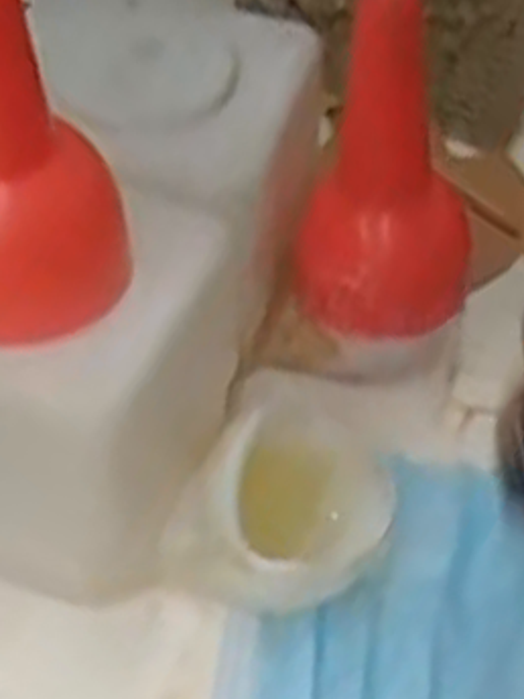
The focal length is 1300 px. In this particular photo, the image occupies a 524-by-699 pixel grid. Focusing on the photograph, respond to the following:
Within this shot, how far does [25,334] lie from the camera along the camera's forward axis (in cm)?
41.5

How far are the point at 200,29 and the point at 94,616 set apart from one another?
0.731ft

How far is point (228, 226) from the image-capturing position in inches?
18.04

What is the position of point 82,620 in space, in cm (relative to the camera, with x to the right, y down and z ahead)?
(-6.6, 9.9, 47.1)

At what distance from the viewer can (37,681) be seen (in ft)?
1.49

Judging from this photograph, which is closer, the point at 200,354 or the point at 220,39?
the point at 200,354

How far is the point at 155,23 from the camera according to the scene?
0.51 meters

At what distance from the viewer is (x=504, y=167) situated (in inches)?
24.26

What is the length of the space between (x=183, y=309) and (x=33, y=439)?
2.59 inches

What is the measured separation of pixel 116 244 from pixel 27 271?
31 mm

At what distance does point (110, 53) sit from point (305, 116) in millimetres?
108

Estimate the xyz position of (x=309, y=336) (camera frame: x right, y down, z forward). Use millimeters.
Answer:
(20, -5, 535)

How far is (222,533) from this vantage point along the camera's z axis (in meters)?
0.45

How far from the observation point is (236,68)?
497 mm

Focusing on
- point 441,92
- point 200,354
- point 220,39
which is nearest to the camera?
point 200,354

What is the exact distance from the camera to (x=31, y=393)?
40.6cm

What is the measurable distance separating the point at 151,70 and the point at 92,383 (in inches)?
5.54

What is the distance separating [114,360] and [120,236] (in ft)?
0.13

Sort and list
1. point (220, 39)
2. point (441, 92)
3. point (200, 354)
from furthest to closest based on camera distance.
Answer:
point (441, 92), point (220, 39), point (200, 354)

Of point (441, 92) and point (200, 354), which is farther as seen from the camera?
point (441, 92)

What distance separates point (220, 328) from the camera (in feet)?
1.55

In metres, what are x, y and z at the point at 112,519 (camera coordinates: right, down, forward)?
(-0.050, 0.057, 0.436)

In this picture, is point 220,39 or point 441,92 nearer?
point 220,39
